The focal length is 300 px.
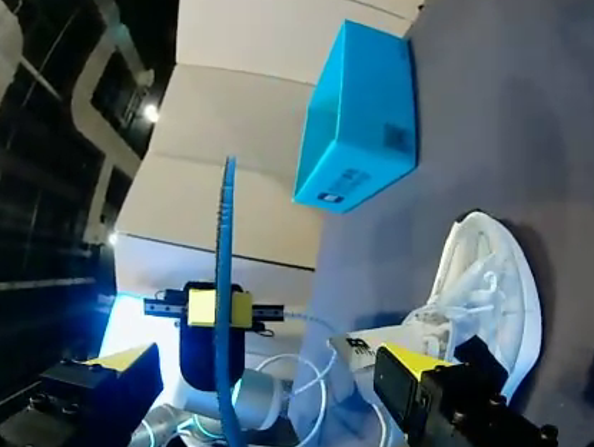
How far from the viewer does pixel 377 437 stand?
1.179 ft

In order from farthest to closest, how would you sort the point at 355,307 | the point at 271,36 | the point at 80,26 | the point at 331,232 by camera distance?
the point at 80,26 → the point at 271,36 → the point at 331,232 → the point at 355,307

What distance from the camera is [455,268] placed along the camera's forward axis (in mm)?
236

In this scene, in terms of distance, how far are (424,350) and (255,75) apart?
252.9 cm

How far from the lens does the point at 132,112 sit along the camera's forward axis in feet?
16.598

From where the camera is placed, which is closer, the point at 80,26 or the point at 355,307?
the point at 355,307

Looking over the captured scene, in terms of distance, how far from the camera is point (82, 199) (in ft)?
14.512

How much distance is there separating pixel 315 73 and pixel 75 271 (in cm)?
539.3

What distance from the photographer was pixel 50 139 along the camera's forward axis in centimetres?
333.6

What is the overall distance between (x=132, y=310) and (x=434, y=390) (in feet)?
6.788

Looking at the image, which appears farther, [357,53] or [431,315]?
[357,53]

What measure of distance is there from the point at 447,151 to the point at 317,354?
2.023 feet

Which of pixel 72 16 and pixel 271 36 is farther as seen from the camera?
pixel 72 16

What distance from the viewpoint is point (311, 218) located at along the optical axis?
6.821ft

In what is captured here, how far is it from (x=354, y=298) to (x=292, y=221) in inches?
57.15

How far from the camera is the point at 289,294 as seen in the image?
79.16 inches

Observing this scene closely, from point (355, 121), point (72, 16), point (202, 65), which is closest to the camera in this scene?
point (355, 121)

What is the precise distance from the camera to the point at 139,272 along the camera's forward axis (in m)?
1.829

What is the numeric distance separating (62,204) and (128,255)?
3607 millimetres

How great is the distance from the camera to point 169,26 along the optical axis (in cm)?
413.4

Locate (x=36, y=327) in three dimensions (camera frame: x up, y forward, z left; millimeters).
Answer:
(-1769, 3537, 4503)

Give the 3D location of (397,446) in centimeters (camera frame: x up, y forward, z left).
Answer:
(-20.8, 21.7, -10.2)

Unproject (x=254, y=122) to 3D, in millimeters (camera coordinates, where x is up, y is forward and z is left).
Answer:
(770, 2185, 315)
